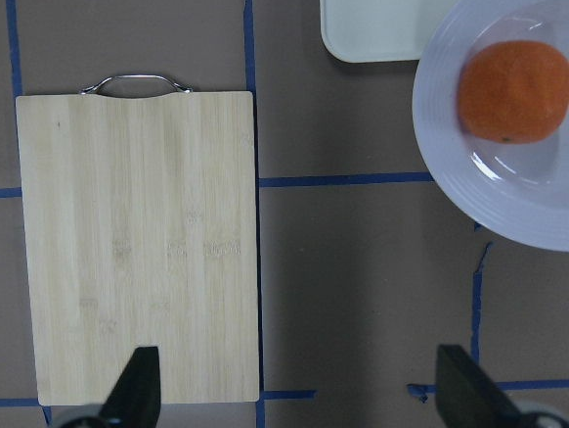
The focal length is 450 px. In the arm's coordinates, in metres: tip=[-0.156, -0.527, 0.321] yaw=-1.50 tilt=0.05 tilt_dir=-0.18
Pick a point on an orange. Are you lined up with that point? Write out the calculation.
Orange: at (513, 87)
Going straight down, the gripper lands at: (269, 228)
Gap right in the picture ≈ 0.196 m
Gap up in the picture ≈ 0.125 m
Picture right, in the arm's axes = (cos(yaw), sin(yaw)) = (cos(-1.50), sin(-1.50)) = (0.071, -0.997)
Picture up, in the arm's axes = (-sin(yaw), cos(yaw)) = (0.997, 0.071)
Move = gap right × picture right + gap up × picture up = 0.196 × (0.071, -0.997) + 0.125 × (0.997, 0.071) = (0.139, -0.187) m
Target = tip + move = (-0.156, -0.527) + (0.139, -0.187) = (-0.017, -0.714) m
Length of the move = √(0.139² + (-0.187)²) = 0.233 m
Lined up (within 0.02 m)? 0.233 ≥ 0.02, so no
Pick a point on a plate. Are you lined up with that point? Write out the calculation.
Plate: at (511, 187)
Going straight down, the gripper lands at: (269, 228)
Gap right in the picture ≈ 0.223 m
Gap up in the picture ≈ 0.041 m
Picture right, in the arm's axes = (cos(yaw), sin(yaw)) = (cos(-1.50), sin(-1.50)) = (0.071, -0.997)
Picture up, in the arm's axes = (-sin(yaw), cos(yaw)) = (0.997, 0.071)
Move = gap right × picture right + gap up × picture up = 0.223 × (0.071, -0.997) + 0.041 × (0.997, 0.071) = (0.057, -0.219) m
Target = tip + move = (-0.156, -0.527) + (0.057, -0.219) = (-0.099, -0.746) m
Length of the move = √(0.057² + (-0.219)²) = 0.226 m
Lined up (within 0.02 m)? 0.226 ≥ 0.02, so no
